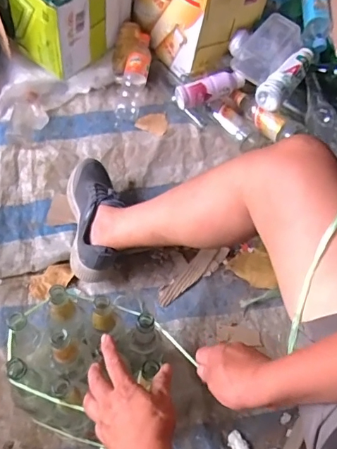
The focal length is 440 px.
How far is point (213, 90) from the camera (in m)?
1.057
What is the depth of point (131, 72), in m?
1.126
